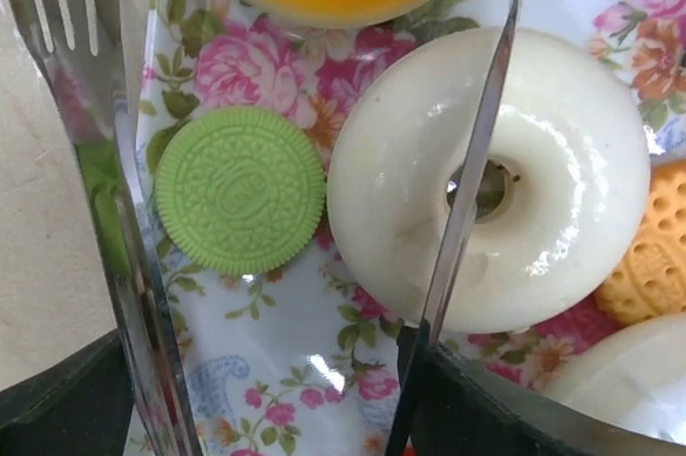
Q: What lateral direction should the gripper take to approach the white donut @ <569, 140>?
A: right
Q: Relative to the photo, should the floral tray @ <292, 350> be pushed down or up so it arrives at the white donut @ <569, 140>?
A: up
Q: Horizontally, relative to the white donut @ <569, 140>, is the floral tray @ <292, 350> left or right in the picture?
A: left
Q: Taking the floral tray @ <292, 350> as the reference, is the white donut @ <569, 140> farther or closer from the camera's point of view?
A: closer
